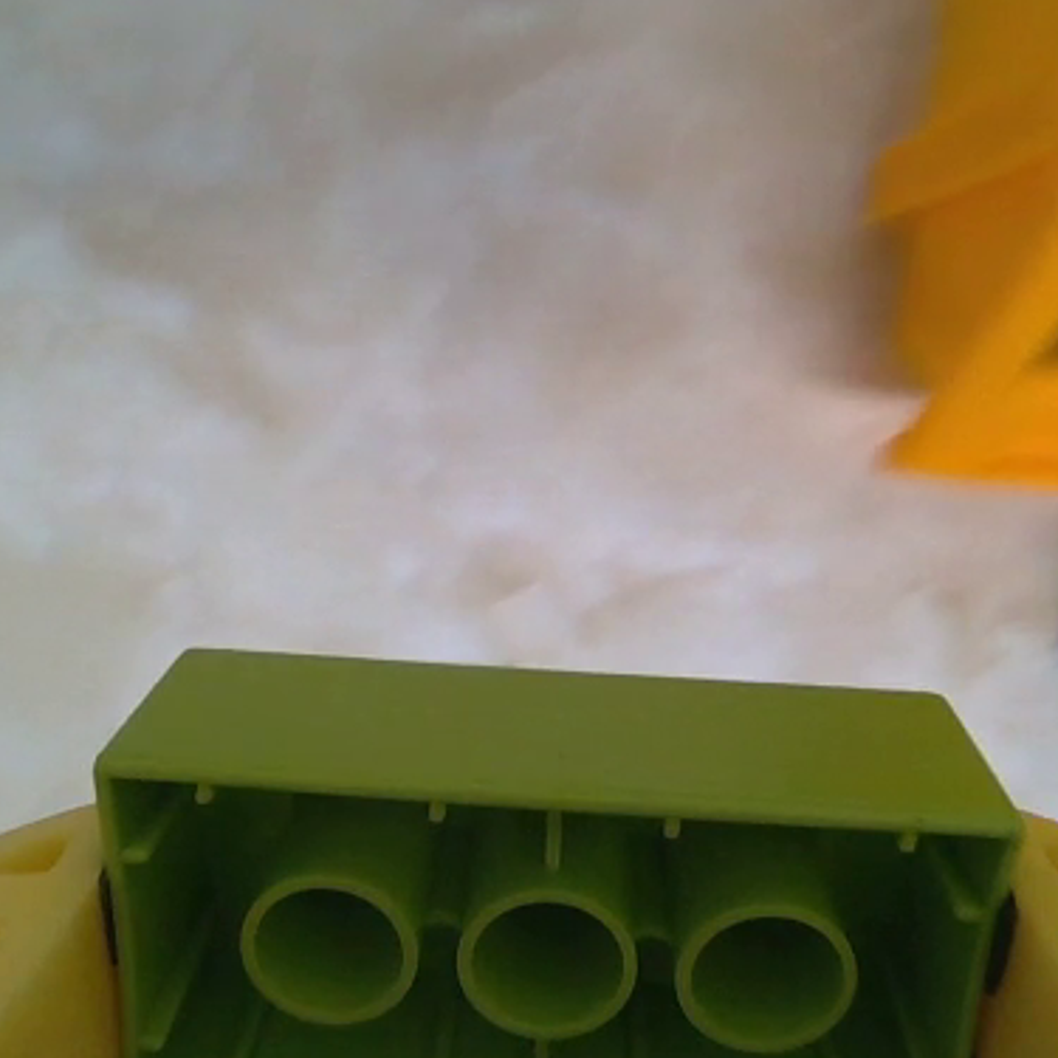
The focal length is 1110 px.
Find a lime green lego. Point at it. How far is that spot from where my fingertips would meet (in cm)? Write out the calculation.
Where the fingertips would meet: at (549, 871), depth ≈ 9.4 cm
Lime green lego: at (430, 901), depth ≈ 8.6 cm
Ahead = object depth - fingertip depth = 8.6 - 9.4 = -0.8 cm
Right of the fingertips ≈ -0.9 cm
Down from the fingertips ≈ 0.0 cm
Distance = √(ahead² + right² + down²) = √((-0.8)² + (-0.9)² + 0.0²) = 1.2 cm
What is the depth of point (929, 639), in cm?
23.0
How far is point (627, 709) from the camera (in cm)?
8.9
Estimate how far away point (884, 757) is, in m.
0.084
